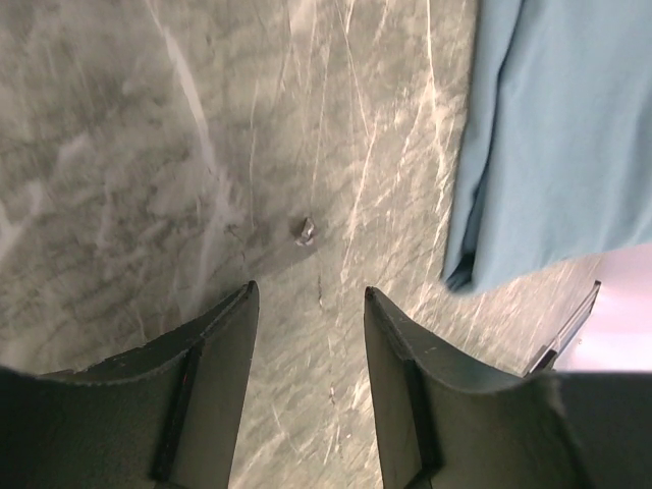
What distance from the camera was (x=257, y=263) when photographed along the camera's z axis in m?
0.15

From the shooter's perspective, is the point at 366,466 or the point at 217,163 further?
the point at 366,466

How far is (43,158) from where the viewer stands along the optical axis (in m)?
0.09

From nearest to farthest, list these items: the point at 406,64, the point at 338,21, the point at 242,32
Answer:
the point at 242,32 < the point at 338,21 < the point at 406,64

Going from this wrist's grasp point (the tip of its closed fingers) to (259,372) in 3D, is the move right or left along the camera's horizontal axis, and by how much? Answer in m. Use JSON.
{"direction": "left", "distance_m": 0.022}

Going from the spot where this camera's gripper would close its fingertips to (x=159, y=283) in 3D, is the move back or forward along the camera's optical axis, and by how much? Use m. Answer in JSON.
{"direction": "back", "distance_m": 0.024}

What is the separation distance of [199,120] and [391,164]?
9.5 centimetres

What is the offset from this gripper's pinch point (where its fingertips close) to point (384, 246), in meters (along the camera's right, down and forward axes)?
(0.036, -0.018, 0.053)

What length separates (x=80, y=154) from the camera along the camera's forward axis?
97mm

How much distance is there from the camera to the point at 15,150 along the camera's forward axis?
0.290 ft

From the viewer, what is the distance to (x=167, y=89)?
10.5 centimetres

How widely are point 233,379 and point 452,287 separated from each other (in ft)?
0.65

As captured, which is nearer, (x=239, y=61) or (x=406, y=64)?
(x=239, y=61)

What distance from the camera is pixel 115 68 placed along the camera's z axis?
95mm

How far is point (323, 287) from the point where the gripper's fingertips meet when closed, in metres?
0.03

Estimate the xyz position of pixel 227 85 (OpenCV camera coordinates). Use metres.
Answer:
(-0.028, -0.047, 0.116)

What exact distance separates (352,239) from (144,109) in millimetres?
105

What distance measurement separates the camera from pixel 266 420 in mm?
190

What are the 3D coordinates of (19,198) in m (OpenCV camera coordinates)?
(-0.071, -0.011, 0.092)

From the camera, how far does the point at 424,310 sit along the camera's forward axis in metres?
0.26

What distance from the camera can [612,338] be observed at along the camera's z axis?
0.75 m

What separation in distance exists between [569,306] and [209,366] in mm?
663

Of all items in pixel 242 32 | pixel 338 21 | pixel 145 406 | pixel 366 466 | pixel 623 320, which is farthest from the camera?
pixel 623 320

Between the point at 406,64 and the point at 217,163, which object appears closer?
the point at 217,163

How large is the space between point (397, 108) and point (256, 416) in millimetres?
151

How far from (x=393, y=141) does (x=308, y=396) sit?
0.440ft

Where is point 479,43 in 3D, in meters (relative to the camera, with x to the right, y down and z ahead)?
(0.075, -0.098, 0.191)
